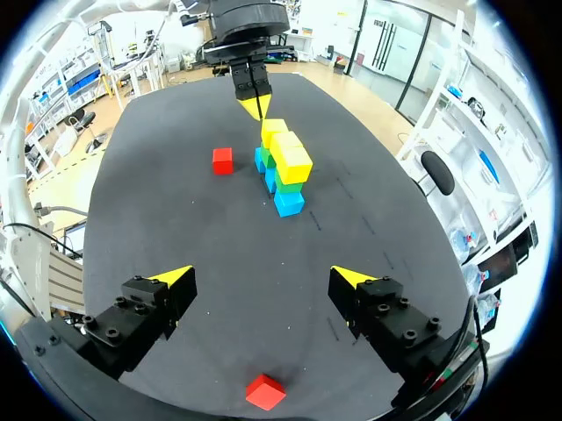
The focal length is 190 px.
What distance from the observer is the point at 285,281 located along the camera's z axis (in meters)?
0.209

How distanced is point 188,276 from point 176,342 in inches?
5.73

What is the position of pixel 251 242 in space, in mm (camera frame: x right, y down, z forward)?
(-23, 48, 232)

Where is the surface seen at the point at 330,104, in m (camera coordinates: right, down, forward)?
(0.181, -0.297, 0.473)

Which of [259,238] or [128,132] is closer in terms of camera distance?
[259,238]

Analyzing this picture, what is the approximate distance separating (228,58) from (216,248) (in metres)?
0.237

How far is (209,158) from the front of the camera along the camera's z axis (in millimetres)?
308

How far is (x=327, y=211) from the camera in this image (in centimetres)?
26.9

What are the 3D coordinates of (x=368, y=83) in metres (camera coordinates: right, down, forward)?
(1.851, -2.275, 2.568)

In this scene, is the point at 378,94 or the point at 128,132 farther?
the point at 378,94

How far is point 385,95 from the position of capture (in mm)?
2387

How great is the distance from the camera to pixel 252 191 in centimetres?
27.6

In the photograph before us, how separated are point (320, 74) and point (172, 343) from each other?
3499 mm

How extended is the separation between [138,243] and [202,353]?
170 mm

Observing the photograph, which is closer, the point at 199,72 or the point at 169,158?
the point at 169,158

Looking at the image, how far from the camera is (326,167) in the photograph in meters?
0.322

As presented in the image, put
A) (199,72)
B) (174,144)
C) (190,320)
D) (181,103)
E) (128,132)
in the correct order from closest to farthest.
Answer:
(190,320) → (174,144) → (128,132) → (181,103) → (199,72)

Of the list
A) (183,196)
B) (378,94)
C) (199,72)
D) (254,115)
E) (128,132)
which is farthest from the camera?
(378,94)

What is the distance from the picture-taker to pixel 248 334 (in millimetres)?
169

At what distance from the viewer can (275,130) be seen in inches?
8.79

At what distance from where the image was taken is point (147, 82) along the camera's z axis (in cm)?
205.8

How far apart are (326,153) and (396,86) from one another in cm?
357.2

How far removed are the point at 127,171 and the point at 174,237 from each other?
0.189 m
